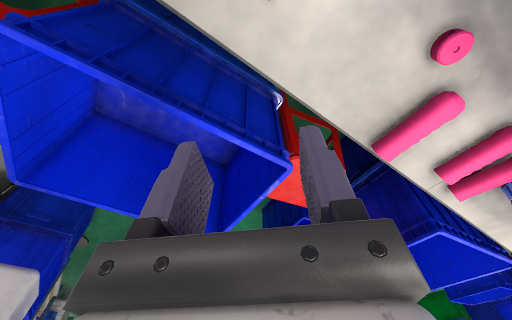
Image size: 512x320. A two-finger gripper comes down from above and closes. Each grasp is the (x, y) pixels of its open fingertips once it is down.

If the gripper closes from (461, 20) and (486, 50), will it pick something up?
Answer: No

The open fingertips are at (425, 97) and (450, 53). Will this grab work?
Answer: No

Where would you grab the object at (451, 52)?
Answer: [[428, 68], [470, 19]]

